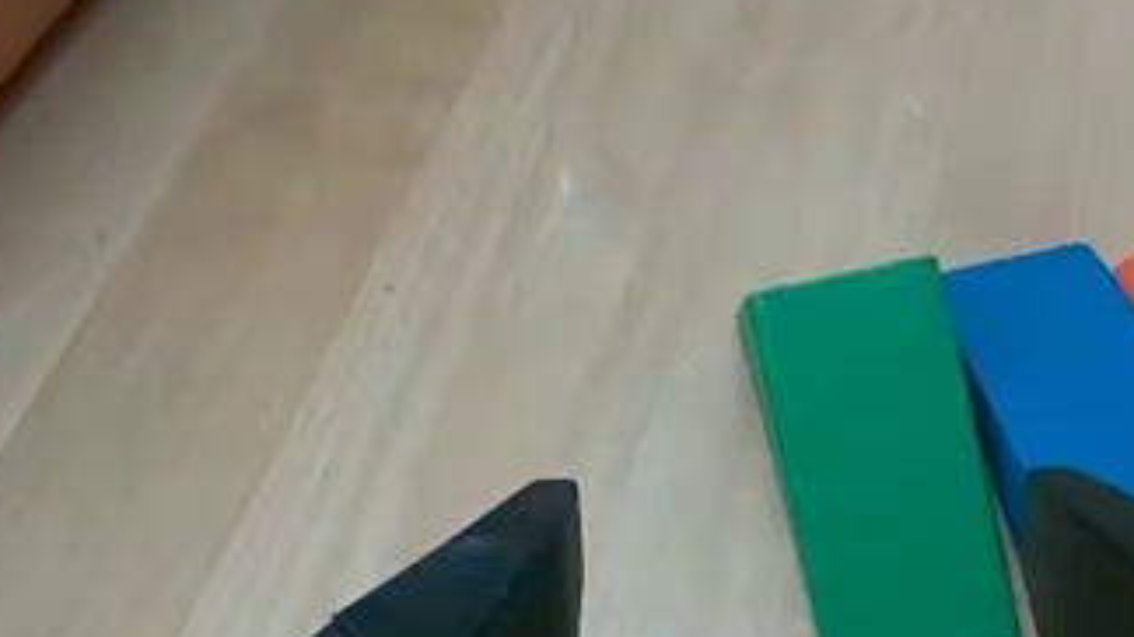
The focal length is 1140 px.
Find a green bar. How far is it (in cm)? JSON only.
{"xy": [852, 334], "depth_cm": 17.3}
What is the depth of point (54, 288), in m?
0.21
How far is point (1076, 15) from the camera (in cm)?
22.2
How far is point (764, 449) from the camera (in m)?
0.19
